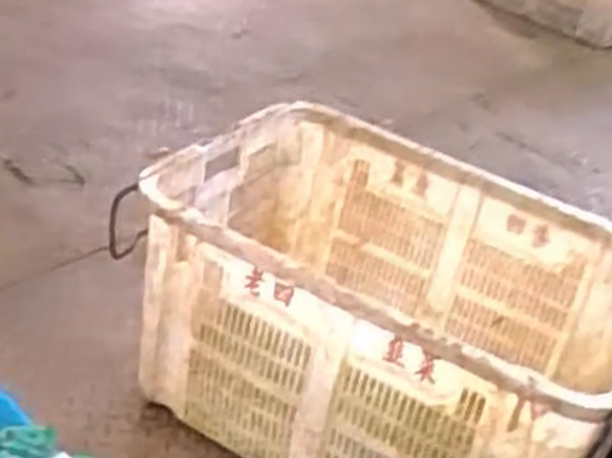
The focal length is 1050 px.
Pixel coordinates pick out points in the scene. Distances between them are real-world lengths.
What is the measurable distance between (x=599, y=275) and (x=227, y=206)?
55.1cm

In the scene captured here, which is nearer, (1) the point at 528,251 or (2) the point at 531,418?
(2) the point at 531,418

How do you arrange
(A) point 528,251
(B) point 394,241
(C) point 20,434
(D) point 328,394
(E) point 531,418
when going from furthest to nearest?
(B) point 394,241
(A) point 528,251
(D) point 328,394
(E) point 531,418
(C) point 20,434

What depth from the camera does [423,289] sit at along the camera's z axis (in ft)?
5.43

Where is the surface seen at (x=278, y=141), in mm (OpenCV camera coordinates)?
(-44, -138, 1645)

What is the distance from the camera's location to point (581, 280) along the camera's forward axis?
4.898 ft

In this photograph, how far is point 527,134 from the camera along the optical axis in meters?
2.75

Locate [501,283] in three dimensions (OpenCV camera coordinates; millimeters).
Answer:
(288, 80, 1566)

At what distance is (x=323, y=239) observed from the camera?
1726mm

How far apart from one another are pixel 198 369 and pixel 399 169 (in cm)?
42.9

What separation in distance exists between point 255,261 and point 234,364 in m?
0.18

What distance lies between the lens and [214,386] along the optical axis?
1.44 meters

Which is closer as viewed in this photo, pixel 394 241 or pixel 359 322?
pixel 359 322

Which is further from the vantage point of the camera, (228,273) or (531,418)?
(228,273)

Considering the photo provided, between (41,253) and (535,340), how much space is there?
85.0cm

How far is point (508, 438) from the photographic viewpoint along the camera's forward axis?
1181 mm

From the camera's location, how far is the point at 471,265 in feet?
5.17

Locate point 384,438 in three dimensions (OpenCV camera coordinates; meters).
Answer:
(0.095, 0.254, 1.291)

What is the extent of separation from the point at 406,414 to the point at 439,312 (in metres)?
0.41

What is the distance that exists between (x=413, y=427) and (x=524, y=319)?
1.270 ft

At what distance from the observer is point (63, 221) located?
1.89 meters

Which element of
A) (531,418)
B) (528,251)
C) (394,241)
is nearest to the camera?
(531,418)

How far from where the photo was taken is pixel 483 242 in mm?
1551
